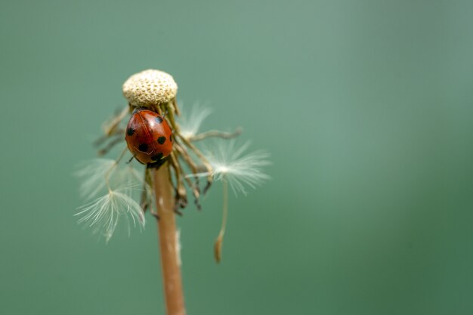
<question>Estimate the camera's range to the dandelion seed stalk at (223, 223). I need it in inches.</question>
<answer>4 in</answer>
